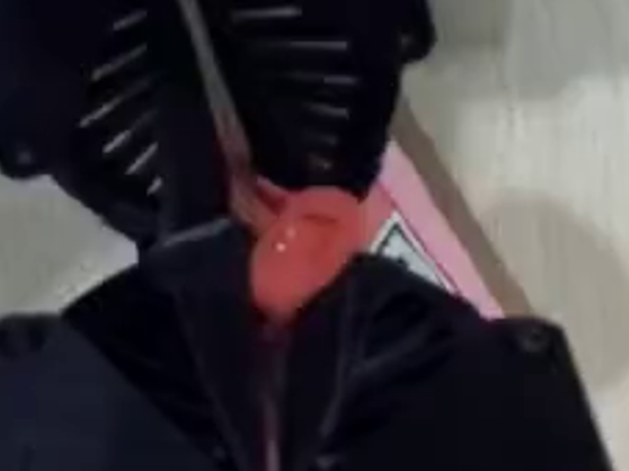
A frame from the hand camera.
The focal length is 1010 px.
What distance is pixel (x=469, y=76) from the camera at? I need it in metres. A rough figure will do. approx. 0.31 metres
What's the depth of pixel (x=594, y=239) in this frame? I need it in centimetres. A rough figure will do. approx. 32 centimetres
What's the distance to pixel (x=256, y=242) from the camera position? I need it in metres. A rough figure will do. approx. 0.19 metres
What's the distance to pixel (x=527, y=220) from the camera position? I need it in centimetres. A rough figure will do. approx. 32 centimetres
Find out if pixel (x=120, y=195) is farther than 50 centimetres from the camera no
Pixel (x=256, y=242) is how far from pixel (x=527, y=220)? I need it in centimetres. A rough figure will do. approx. 15 centimetres
